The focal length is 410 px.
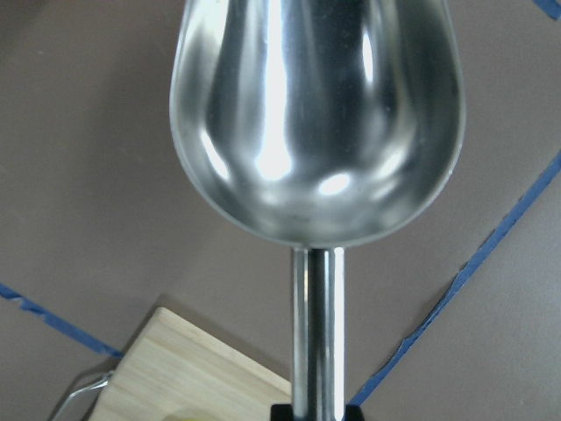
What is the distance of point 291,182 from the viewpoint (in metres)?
0.135

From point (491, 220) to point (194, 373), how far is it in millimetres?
255

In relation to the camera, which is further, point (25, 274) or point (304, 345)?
point (25, 274)

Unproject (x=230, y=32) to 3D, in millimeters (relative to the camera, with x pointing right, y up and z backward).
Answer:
(-17, 61, -139)

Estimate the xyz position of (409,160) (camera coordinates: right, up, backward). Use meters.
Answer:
(0.044, 0.016, -0.138)

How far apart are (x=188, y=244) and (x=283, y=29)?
0.658 feet

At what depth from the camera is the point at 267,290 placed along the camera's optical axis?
31.4 centimetres

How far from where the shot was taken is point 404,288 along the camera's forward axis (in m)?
0.320

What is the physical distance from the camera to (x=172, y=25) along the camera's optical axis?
0.889 ft

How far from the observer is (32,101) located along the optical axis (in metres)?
0.276

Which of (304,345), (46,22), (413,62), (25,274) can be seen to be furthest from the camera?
(25,274)

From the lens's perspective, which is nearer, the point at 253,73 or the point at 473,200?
the point at 253,73

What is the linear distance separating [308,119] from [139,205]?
0.197 m

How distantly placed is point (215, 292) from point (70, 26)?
210 millimetres

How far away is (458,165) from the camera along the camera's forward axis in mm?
302

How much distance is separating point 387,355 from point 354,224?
23.6cm

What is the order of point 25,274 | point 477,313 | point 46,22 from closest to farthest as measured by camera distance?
point 46,22 → point 25,274 → point 477,313

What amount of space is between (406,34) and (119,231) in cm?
23.9

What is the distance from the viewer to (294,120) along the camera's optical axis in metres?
0.135

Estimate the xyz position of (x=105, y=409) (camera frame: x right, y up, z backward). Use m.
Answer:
(-0.134, -0.152, -0.308)

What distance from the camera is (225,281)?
1.018 feet

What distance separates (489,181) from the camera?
30.6 cm
